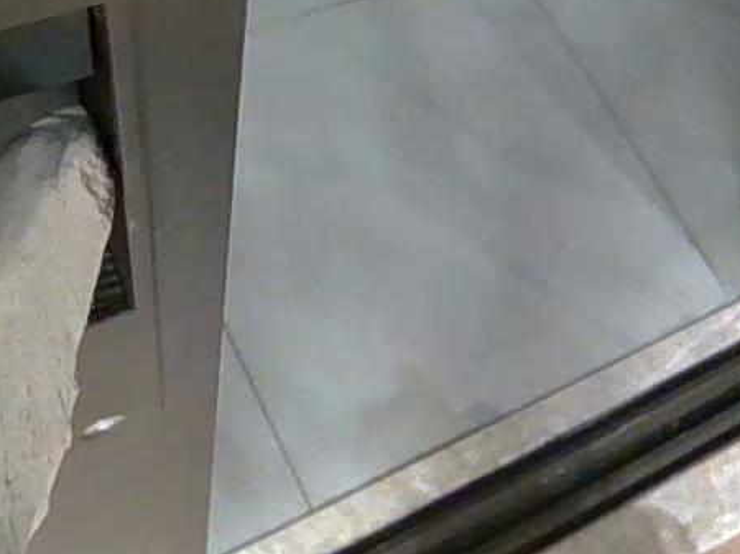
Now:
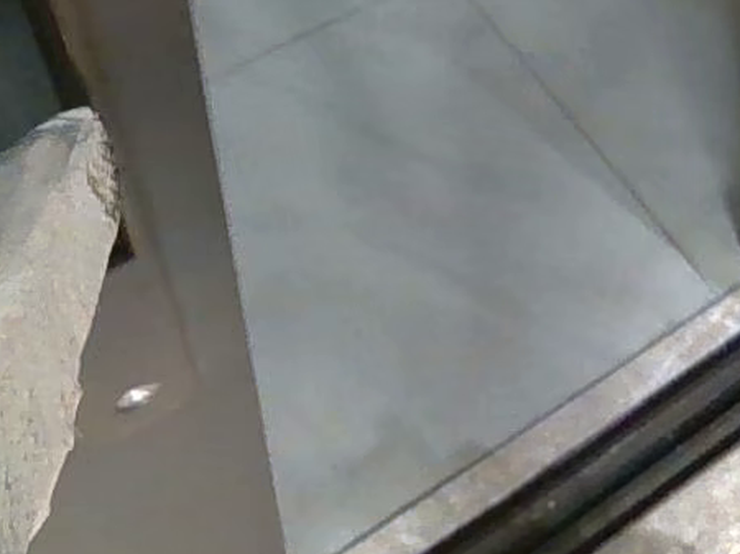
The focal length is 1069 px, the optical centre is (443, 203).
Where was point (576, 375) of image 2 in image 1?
[592, 355]
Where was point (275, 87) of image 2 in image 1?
[335, 41]
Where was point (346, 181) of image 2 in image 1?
[394, 141]
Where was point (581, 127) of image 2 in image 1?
[620, 123]
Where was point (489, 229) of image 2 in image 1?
[524, 206]
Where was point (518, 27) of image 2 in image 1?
[571, 19]
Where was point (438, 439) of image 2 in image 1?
[456, 397]
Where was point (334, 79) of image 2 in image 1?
[392, 42]
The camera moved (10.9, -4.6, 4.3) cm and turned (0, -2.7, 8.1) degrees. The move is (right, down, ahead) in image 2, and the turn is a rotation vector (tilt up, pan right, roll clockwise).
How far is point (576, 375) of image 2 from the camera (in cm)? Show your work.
In image 1: (592, 355)
Lens distortion: small
With the camera's turn undone = (592, 355) rotated by (0, 2.7, -8.1) degrees = (664, 330)
Shift in x = 664 - 576 = 88 px
Pixels from centre = 664 - 443 = 221 px
Depth = (focal length * move right - pixels from centre * move ahead) / shift = (1069 * 10.9 - 221 * 4.3) / 88 = (11652.1 - 950.3) / 88 = 10701.8 / 88 = 121.6 cm
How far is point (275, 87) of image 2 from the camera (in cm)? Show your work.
In image 1: (335, 41)
Lens distortion: small
With the camera's turn undone = (335, 41) rotated by (0, 2.7, -8.1) degrees = (364, 55)
Shift in x = 364 - 275 = 89 px
Pixels from centre = 364 - 443 = -79 px
Depth = (focal length * move right - pixels from centre * move ahead) / shift = (1069 * 10.9 - (-79) * 4.3) / 89 = (11652.1 - (-339.7)) / 89 = 11991.8 / 89 = 134.7 cm
